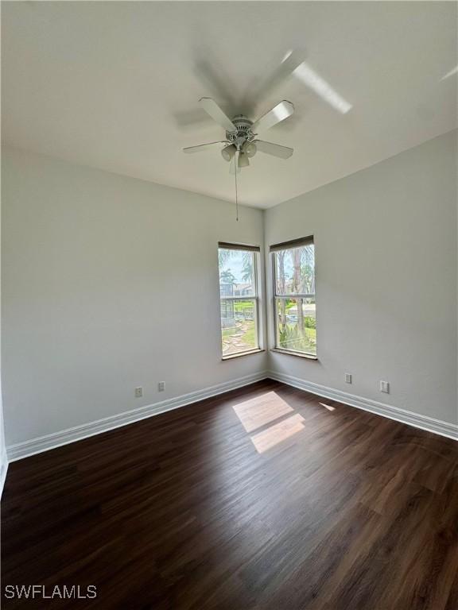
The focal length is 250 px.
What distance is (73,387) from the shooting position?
8.17ft

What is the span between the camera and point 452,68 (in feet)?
5.11

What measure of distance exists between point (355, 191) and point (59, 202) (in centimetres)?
315

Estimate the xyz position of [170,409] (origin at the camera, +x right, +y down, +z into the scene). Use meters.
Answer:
(-0.72, 1.29, 3.08)

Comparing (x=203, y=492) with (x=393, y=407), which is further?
(x=393, y=407)

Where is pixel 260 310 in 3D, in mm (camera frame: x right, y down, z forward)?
(515, 98, 4094)

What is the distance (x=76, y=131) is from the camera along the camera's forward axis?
6.63 feet

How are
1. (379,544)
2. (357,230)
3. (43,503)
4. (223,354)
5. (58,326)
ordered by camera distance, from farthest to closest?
(223,354) → (357,230) → (58,326) → (43,503) → (379,544)

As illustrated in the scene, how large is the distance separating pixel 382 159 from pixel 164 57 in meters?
2.31

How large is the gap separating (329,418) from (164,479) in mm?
1766

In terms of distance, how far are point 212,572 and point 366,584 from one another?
738mm

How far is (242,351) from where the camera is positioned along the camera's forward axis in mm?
3898

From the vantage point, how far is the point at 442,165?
7.41ft

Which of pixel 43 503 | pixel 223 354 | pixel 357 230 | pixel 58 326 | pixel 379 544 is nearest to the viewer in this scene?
pixel 379 544

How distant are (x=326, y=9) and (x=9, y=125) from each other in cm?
227

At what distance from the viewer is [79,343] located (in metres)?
2.52

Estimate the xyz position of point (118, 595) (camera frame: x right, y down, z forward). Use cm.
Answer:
(-51, 136, 117)

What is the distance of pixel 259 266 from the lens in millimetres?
4043

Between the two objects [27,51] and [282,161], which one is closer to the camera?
[27,51]

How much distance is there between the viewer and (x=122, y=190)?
275 centimetres

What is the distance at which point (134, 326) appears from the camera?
2850 mm

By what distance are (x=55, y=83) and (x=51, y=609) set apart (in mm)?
2822

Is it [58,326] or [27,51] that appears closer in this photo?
[27,51]
